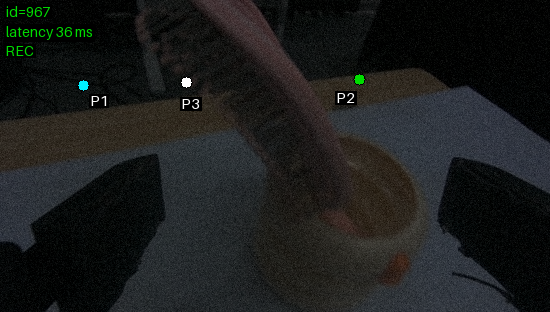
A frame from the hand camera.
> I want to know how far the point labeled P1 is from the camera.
1.268 m.
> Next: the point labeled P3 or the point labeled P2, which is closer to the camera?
The point labeled P2.
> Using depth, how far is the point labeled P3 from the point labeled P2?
1.107 m.
